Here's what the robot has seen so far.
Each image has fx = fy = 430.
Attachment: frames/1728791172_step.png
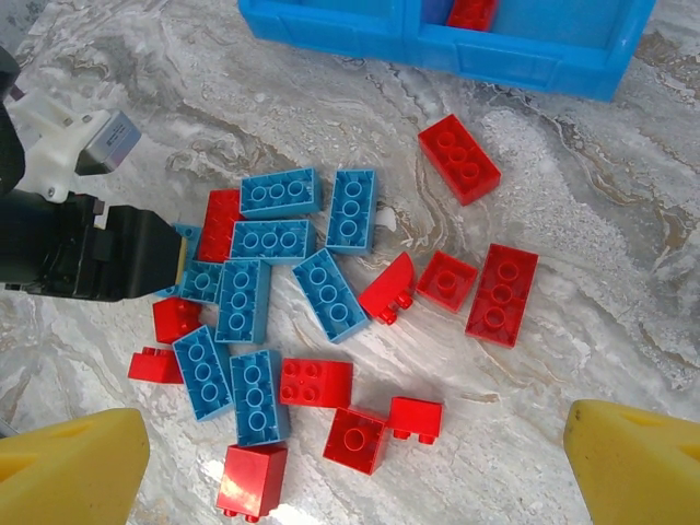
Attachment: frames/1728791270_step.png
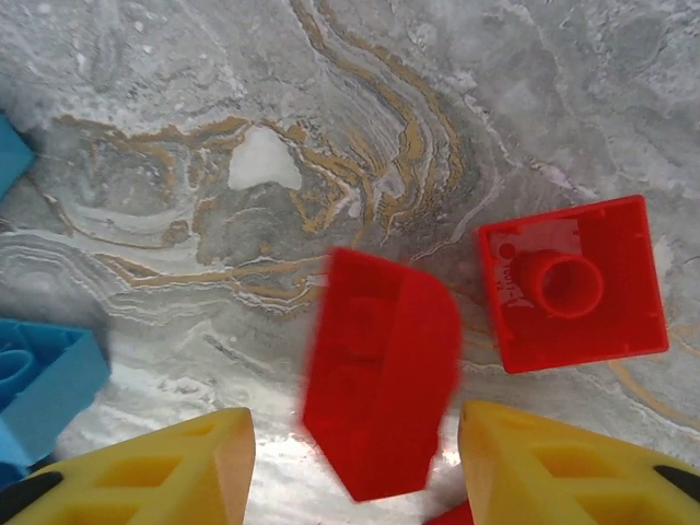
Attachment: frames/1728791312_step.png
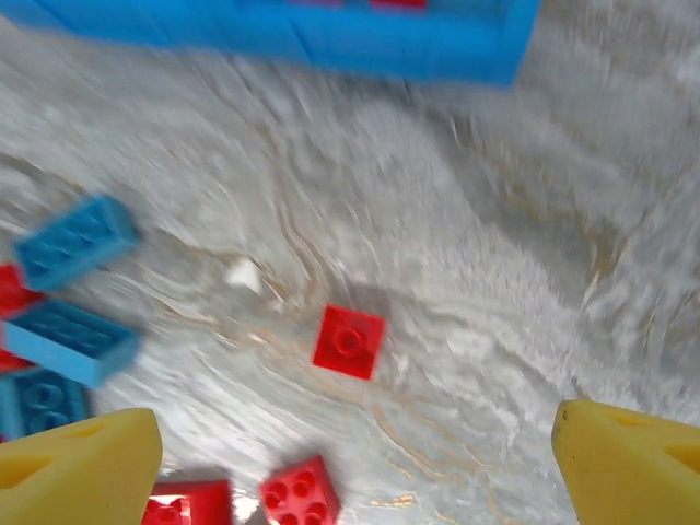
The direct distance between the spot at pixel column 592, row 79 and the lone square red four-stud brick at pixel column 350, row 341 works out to 200 millimeters.
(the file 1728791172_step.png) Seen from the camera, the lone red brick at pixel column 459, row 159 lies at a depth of 316 millimeters.
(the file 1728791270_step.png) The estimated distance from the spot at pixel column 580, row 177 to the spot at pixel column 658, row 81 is 28 millimeters.
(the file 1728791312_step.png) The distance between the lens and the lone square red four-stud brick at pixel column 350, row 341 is 216 millimeters.
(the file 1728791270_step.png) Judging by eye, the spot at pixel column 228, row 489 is 77 millimeters from the camera.
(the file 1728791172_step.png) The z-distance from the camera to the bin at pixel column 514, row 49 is 291 millimeters.
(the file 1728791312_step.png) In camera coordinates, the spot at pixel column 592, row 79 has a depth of 239 millimeters.
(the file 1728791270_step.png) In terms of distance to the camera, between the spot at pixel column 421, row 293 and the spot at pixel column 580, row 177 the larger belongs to the spot at pixel column 580, row 177.
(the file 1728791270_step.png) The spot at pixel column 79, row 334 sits 123 millimeters from the camera.
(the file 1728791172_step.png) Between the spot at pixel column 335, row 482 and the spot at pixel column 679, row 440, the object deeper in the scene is the spot at pixel column 335, row 482.
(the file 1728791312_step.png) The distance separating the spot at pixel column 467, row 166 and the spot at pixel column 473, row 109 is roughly 34 millimeters.
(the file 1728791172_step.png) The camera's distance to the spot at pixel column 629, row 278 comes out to 284 millimeters.
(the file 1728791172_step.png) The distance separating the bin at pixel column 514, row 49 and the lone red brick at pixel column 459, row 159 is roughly 80 millimeters.
